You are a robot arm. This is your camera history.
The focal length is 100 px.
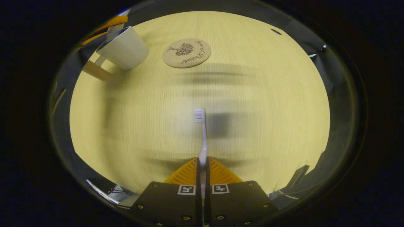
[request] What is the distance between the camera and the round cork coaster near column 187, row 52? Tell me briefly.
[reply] Roughly 14.5 cm.
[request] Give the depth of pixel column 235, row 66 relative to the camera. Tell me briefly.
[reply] Roughly 14.6 cm.
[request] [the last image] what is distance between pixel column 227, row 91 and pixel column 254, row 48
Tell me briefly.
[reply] Somewhere around 14.8 cm.
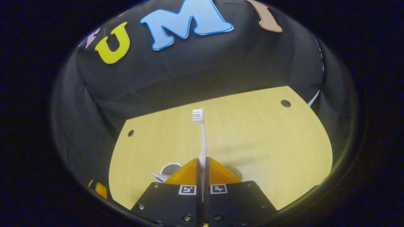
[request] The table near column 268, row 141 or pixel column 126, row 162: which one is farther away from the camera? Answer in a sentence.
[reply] Pixel column 126, row 162, it's more distant.
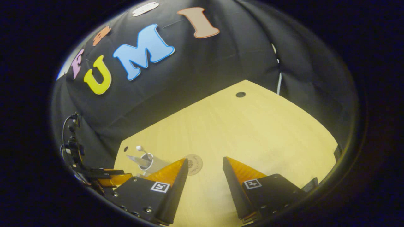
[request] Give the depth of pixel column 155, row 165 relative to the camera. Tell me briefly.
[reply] About 25.7 cm from the camera.
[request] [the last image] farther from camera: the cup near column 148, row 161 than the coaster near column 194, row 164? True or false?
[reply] false
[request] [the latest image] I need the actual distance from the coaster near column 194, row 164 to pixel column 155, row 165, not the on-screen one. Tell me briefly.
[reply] Best guess: 13.0 cm.
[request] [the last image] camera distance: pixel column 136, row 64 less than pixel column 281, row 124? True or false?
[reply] false
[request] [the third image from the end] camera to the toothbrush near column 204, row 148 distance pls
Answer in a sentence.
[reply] The depth is 13.2 cm.
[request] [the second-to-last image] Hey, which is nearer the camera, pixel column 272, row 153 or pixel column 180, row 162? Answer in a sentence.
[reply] The nearer one is pixel column 272, row 153.
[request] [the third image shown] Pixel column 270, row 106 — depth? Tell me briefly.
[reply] Around 36.1 cm.
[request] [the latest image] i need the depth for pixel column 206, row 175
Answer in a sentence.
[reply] It's 25.9 cm away.
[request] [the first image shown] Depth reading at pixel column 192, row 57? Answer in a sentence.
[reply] That's 14.4 cm.
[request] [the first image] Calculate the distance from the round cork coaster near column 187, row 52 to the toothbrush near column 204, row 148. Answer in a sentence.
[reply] My estimate is 18.0 cm.
